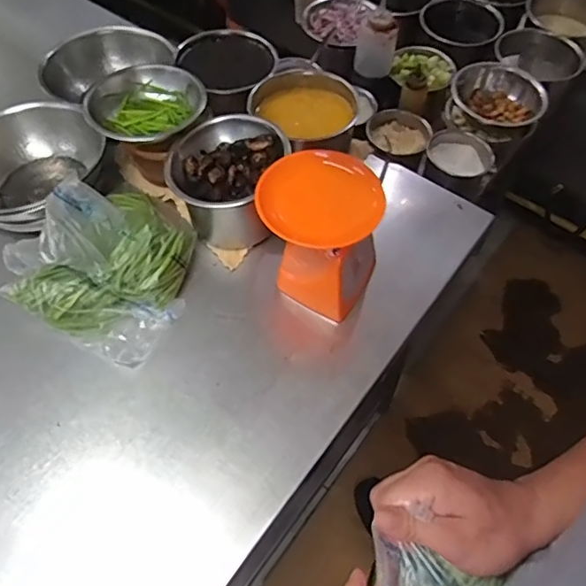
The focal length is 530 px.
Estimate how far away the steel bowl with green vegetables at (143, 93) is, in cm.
80.2
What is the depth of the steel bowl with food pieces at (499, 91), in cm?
99.8
